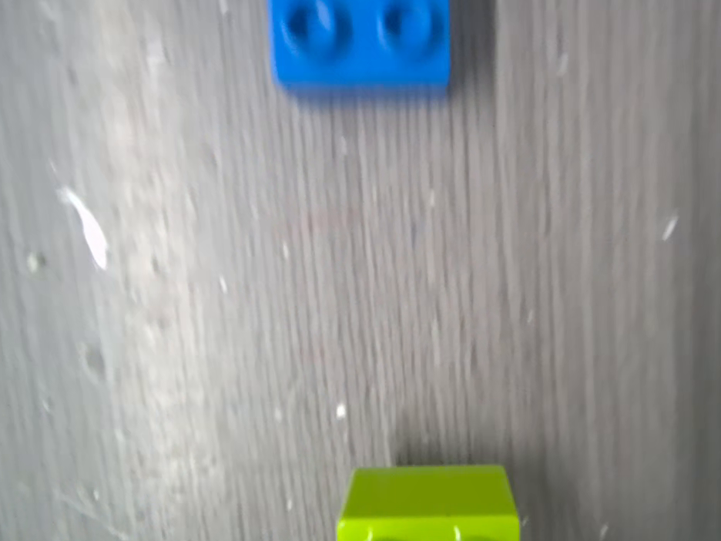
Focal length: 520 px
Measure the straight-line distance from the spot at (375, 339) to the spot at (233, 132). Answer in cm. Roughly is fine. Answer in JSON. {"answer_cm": 5}
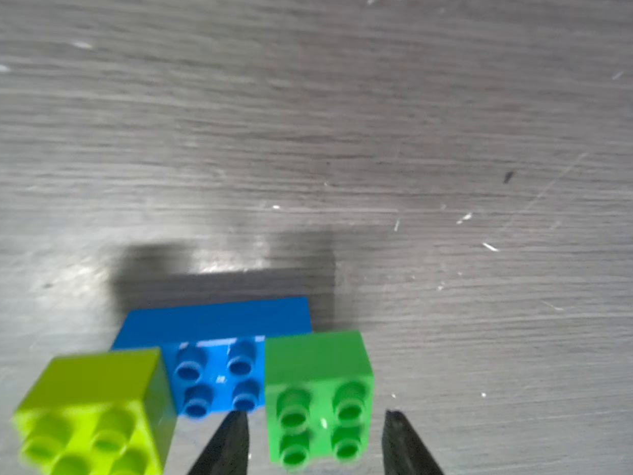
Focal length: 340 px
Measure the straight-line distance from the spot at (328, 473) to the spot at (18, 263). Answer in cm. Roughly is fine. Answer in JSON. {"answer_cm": 16}
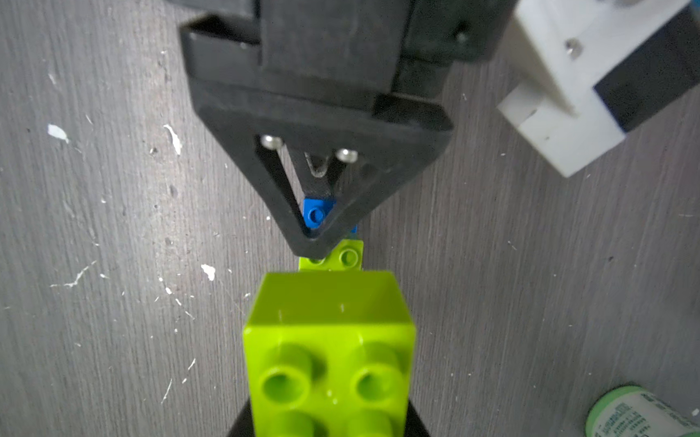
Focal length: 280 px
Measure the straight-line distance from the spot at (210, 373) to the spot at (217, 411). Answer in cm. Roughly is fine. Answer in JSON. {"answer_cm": 3}
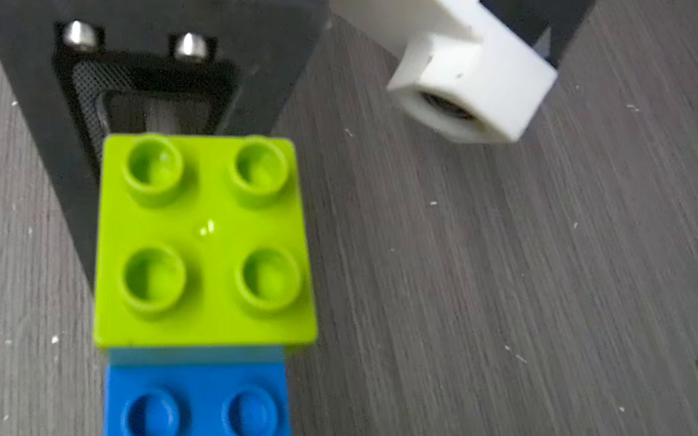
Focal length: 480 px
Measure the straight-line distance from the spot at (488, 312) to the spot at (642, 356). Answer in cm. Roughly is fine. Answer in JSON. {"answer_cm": 6}
